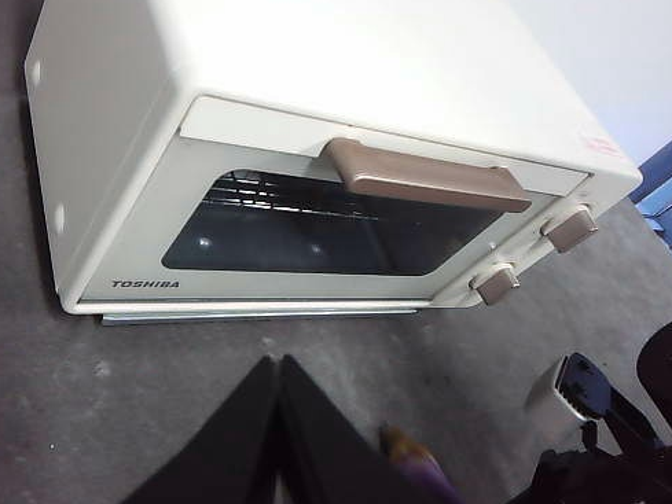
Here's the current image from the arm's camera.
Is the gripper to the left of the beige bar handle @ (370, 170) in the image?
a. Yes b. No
a. Yes

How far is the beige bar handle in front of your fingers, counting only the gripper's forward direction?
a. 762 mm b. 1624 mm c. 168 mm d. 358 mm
c. 168 mm

